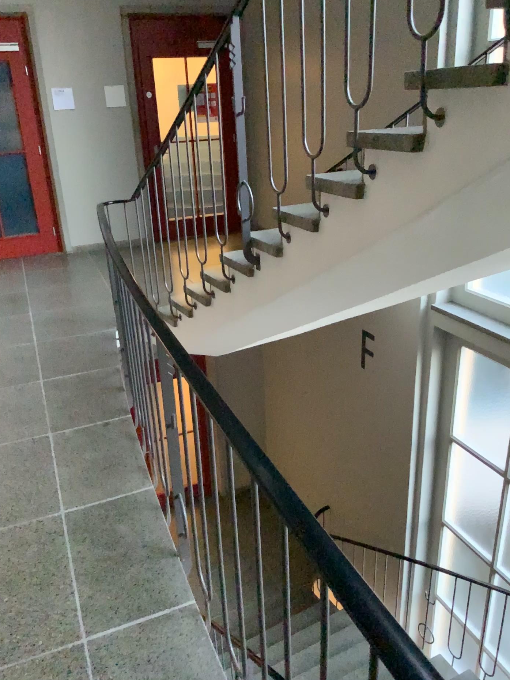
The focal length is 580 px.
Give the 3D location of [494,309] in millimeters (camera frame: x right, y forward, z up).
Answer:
(1704, 4147, 217)

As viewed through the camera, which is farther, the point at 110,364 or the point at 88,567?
the point at 110,364

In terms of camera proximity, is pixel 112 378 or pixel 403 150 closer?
pixel 403 150

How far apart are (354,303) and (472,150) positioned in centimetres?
137

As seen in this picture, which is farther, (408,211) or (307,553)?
(408,211)

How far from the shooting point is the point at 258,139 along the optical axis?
2.41 m

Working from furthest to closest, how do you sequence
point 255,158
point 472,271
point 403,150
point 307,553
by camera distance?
point 255,158
point 472,271
point 403,150
point 307,553

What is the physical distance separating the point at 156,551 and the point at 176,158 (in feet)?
6.78

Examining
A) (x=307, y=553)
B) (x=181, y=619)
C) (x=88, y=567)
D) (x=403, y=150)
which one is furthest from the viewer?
(x=88, y=567)

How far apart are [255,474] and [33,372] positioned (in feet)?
9.66

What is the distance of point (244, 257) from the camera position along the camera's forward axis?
9.53 ft

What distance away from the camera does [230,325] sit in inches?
135

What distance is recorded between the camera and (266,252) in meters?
2.73

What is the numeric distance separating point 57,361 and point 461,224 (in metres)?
2.85

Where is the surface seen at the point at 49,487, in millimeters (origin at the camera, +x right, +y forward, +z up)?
(-894, 2553, -644)

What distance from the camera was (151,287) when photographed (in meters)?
4.08

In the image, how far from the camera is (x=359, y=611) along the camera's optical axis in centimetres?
77

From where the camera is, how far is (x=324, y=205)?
221 centimetres

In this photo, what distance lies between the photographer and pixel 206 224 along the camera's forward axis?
316cm

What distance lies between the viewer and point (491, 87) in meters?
1.38

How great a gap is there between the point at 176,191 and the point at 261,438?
7.79ft

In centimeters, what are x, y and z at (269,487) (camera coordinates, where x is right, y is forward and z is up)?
(3, 107, -27)

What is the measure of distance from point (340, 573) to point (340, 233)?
58.5 inches
